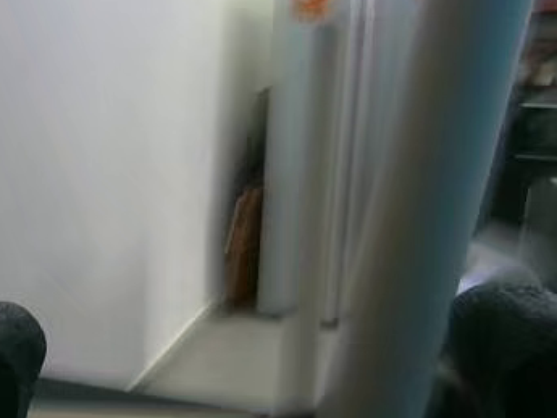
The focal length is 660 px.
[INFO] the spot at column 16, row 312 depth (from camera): 9.1 centimetres
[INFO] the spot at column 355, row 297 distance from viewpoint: 12.5 centimetres
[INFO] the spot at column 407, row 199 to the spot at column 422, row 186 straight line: 0.3 centimetres
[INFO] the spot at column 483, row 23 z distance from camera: 11.7 centimetres
